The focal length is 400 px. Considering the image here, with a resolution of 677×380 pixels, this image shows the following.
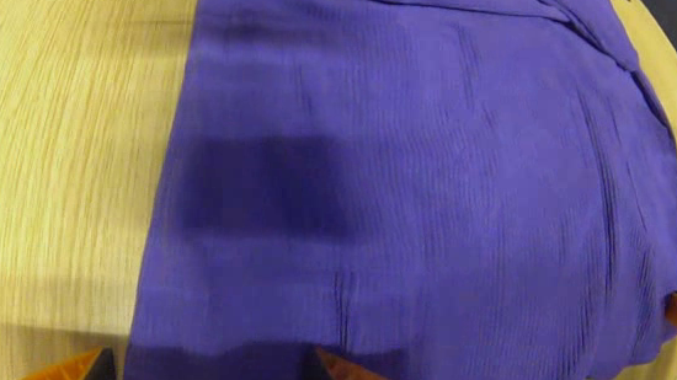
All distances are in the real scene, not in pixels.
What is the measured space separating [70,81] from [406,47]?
180 mm

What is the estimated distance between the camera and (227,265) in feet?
0.481

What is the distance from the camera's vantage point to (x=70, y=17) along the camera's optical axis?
160 millimetres

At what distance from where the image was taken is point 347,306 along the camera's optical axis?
15.8 cm

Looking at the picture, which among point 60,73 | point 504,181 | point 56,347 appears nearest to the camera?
point 56,347

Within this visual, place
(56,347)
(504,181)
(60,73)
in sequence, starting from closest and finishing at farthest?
(56,347), (60,73), (504,181)

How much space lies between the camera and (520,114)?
227 millimetres

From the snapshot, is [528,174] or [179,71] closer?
[179,71]

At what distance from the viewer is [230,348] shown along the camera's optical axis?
137 millimetres

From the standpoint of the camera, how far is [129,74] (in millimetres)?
162

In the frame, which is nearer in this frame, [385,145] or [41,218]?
[41,218]

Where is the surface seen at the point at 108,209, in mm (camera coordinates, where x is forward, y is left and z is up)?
(142, 94, -9)

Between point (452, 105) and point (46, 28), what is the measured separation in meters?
0.228

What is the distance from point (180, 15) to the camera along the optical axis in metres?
0.179

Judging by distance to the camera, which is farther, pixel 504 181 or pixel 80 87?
pixel 504 181

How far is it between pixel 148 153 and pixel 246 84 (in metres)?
0.059

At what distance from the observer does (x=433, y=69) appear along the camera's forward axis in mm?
213

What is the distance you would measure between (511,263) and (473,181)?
0.051m

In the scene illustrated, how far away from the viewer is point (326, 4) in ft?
0.657

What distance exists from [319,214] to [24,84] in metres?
0.162

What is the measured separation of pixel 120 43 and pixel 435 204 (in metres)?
0.178

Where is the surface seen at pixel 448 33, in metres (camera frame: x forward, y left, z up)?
(0.229, -0.078, 0.110)

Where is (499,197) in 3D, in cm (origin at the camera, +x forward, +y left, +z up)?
(19.9, -8.8, -0.3)
